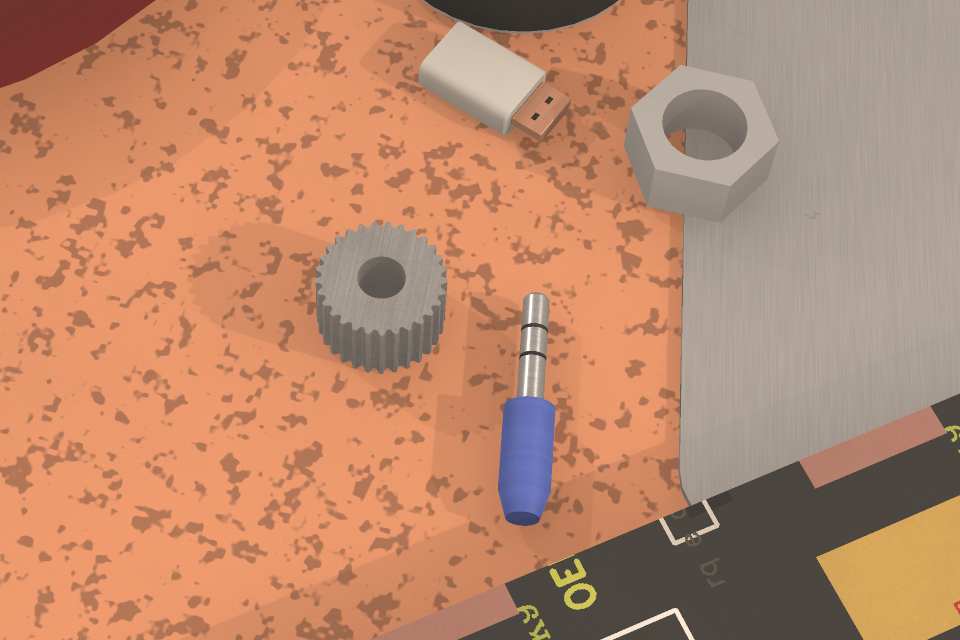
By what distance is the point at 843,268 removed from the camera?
0.526 metres

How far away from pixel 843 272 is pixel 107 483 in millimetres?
184

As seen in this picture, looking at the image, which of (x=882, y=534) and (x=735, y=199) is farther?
(x=735, y=199)

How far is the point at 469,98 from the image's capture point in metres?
0.537

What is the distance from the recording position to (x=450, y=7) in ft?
1.808

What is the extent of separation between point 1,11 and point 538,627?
21.4 centimetres

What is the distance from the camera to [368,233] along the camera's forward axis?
0.504 meters

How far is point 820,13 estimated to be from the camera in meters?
0.564

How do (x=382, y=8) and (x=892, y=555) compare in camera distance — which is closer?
(x=892, y=555)

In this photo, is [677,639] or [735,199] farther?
[735,199]

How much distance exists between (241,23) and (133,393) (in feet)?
0.361

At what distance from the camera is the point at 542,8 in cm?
54.5

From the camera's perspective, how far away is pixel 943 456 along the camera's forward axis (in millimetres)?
479

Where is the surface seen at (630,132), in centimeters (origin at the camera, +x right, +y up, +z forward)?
(3.7, 4.6, 53.1)

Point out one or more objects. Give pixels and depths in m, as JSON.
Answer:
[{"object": "nut", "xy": [710, 112], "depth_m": 0.537}, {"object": "plug", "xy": [492, 84], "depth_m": 0.538}]

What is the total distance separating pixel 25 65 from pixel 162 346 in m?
0.077

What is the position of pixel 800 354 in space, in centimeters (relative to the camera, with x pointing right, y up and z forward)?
(7.7, -0.8, 51.3)

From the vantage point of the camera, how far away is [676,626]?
0.456 metres
